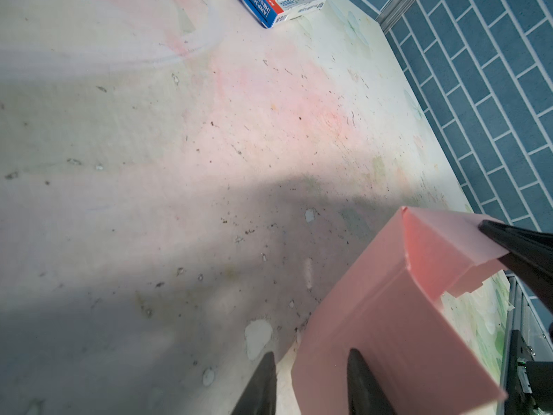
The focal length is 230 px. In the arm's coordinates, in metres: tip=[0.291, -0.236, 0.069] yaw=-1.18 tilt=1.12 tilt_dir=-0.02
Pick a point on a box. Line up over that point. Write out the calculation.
Box: pixel (274, 9)
Spot straight below the gripper: (242, 363)
Offset right in the picture ≈ -0.020 m, after correcting for the viewing angle (in raw pixels, the point is right of the landing spot)
Offset up in the picture ≈ 0.322 m
Picture right, in the arm's axes = (cos(yaw), sin(yaw)) = (cos(-1.18), sin(-1.18)) = (0.381, -0.925)
Picture up, in the arm's axes = (-sin(yaw), cos(yaw)) = (0.925, 0.381)
Move = offset right × picture right + offset up × picture up = -0.020 × (0.381, -0.925) + 0.322 × (0.925, 0.381) = (0.290, 0.141) m
New position = tip + move = (0.291, -0.236) + (0.290, 0.141) = (0.581, -0.095) m
Length of the move = √(0.290² + 0.141²) = 0.322 m
Lined up before the move (within 0.02 m)? 0.322 ≥ 0.02, so no
